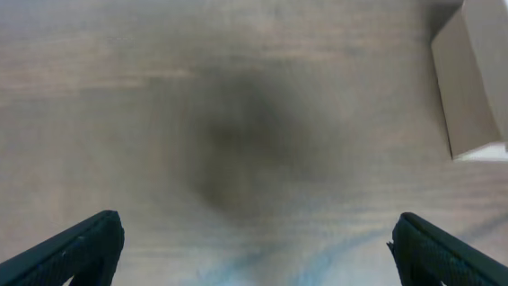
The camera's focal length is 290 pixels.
Prompt: Operator question: is the box seen at (x=486, y=42) on the right of the gripper?
A. Yes
B. No
Response: A.

Prompt: Tell me the along-axis distance from the gripper's tips to the box seen at (x=486, y=42).
A. 16.9 centimeters
B. 8.9 centimeters
Response: A.

Prompt: As viewed from the wrist camera, by how much is the box seen at (x=486, y=42) above or below the gripper's line?
A. 2.9 centimeters up
B. 2.9 centimeters down
Response: A.

